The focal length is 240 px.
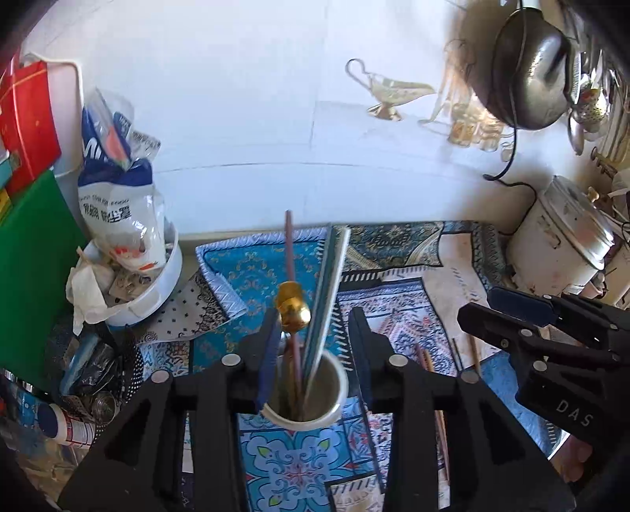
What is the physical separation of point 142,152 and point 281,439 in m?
0.36

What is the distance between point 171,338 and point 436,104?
50.2 centimetres

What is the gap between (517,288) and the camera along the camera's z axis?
1.401ft

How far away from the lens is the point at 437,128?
30.1 cm

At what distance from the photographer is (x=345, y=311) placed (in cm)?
37.1

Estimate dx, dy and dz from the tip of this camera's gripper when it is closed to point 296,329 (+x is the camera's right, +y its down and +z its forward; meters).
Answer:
(-0.018, 0.035, 0.086)

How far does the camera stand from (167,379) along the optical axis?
0.212 feet

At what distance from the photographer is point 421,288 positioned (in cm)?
41.5

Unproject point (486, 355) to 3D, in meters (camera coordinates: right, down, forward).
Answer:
(0.303, 0.181, 0.323)

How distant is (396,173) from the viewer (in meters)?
0.36

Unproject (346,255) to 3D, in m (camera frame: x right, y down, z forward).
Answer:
(0.058, 0.002, 0.450)

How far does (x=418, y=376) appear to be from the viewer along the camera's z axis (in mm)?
69

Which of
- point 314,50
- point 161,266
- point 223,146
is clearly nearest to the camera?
point 314,50

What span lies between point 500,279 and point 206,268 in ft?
2.04

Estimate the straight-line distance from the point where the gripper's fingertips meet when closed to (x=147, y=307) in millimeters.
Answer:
231

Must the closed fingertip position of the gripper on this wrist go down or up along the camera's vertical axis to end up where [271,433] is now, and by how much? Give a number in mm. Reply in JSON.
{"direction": "down", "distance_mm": 189}

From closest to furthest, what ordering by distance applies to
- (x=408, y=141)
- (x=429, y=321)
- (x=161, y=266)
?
(x=161, y=266) → (x=408, y=141) → (x=429, y=321)

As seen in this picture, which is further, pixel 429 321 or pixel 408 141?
pixel 429 321

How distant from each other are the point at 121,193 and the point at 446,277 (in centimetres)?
54.1

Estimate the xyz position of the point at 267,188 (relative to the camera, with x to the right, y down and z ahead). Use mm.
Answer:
(-72, -98, 351)

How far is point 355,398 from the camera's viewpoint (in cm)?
27.9

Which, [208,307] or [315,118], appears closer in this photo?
[315,118]

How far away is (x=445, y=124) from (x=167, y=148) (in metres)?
0.41

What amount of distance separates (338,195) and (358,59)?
0.21 meters

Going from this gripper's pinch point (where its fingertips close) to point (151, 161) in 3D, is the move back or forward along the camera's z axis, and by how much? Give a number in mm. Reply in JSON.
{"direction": "forward", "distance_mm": 68}

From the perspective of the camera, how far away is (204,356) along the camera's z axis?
0.29m

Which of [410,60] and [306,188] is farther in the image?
[306,188]
